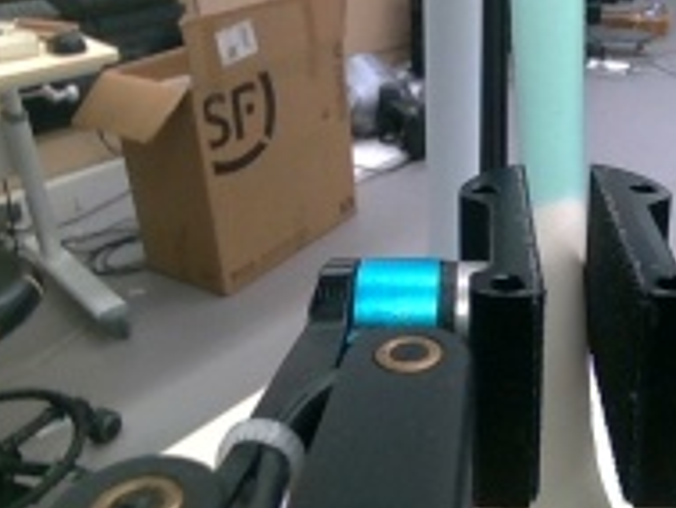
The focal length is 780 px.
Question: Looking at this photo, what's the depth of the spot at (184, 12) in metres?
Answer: 2.95m

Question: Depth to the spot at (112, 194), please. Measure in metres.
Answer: 2.67m

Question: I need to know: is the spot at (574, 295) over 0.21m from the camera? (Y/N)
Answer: N

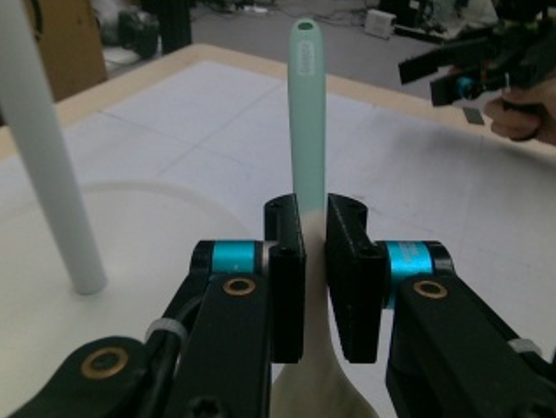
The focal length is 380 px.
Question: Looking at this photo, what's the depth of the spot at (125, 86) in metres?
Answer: 0.47m

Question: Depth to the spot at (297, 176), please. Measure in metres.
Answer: 0.11m

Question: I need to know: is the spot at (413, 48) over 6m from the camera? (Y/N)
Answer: N

